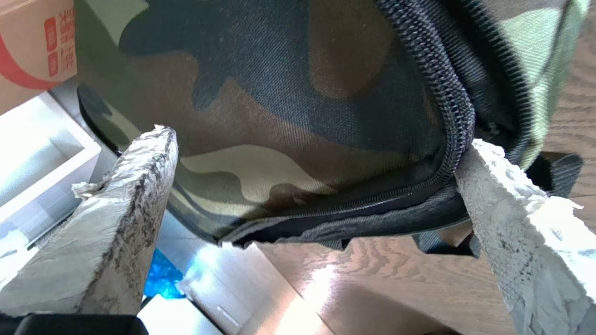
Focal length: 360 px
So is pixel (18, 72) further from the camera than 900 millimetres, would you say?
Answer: no
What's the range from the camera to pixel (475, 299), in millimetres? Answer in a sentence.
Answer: Pixel (475, 299) appears at a camera distance of 446 millimetres.
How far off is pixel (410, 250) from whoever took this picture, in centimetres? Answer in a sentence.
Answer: The distance between the lens and pixel (410, 250) is 46 centimetres.
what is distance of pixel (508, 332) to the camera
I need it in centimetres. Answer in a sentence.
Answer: Pixel (508, 332) appears at a camera distance of 45 centimetres.
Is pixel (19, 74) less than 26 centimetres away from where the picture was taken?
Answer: no
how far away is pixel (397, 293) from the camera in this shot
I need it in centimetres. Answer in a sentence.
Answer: From where the picture was taken, pixel (397, 293) is about 56 centimetres away.
